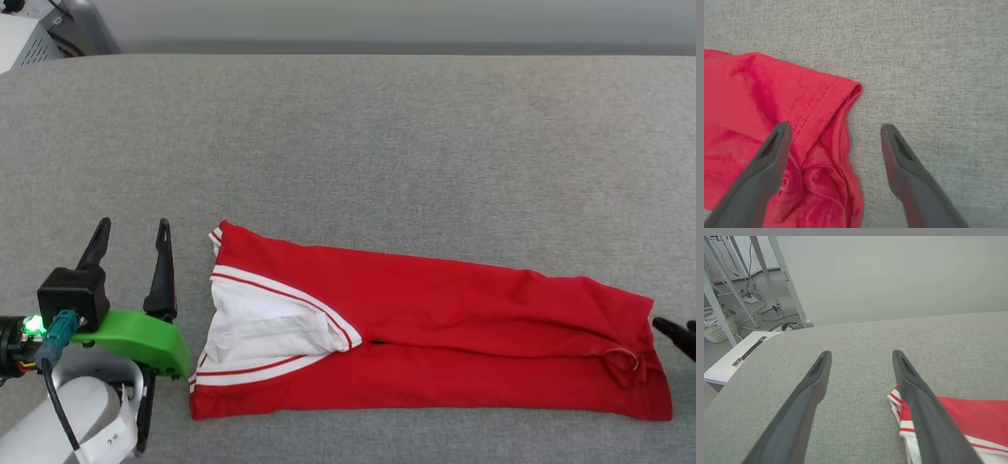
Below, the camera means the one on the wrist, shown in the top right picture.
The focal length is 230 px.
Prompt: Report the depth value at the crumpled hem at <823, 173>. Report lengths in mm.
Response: From the viewpoint of this photo, the crumpled hem at <823, 173> is 144 millimeters away.

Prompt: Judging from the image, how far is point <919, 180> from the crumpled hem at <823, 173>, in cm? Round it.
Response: The crumpled hem at <823, 173> lies at a distance from point <919, 180> of about 8 centimeters.

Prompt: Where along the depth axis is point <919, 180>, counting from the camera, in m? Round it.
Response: Point <919, 180> lies at roughly 0.08 meters from the camera.

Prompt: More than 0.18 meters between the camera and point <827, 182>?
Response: no

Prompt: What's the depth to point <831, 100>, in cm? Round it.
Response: Point <831, 100> is at a depth of 14 centimeters.

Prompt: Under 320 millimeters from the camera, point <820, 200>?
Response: yes

